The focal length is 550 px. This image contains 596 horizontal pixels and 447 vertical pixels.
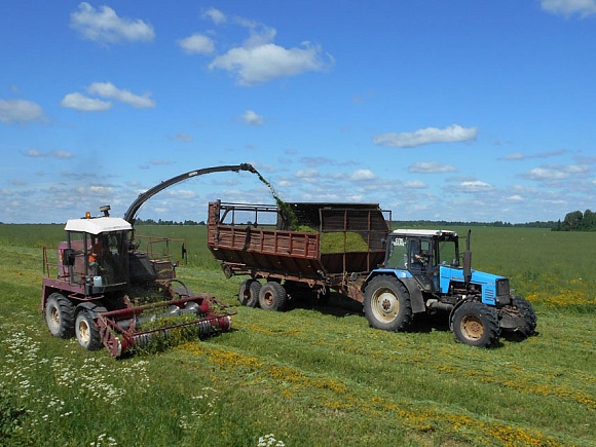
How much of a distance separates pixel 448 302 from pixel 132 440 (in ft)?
25.0

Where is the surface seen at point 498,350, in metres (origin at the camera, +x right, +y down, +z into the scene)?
(3.70, 2.35, 10.14)

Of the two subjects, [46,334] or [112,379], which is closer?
[112,379]

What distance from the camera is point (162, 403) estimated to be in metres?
6.85

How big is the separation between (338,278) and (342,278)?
118 millimetres

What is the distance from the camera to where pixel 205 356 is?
30.7 ft

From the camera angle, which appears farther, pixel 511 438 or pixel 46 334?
pixel 46 334

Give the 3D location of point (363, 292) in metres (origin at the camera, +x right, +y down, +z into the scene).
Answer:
(1.53, 1.61, 12.89)

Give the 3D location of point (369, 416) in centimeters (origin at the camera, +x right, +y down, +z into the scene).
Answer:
(86, 233, 666)

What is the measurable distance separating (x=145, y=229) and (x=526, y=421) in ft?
33.4

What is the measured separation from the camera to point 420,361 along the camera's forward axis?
30.3 ft

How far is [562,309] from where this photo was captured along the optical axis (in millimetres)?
14868

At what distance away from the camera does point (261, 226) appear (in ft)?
52.5

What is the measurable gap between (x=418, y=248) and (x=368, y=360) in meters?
3.54

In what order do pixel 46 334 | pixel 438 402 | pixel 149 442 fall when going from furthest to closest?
pixel 46 334 → pixel 438 402 → pixel 149 442

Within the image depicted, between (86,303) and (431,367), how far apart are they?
6.41 m

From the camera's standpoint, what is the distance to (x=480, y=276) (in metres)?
11.2

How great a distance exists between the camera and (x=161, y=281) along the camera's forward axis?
1179cm

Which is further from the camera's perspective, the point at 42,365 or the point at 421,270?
the point at 421,270

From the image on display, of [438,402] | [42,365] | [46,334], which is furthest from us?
[46,334]

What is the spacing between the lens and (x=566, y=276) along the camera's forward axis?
22.9m

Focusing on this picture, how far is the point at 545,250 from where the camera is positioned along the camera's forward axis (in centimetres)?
4289

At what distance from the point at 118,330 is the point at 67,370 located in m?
1.57
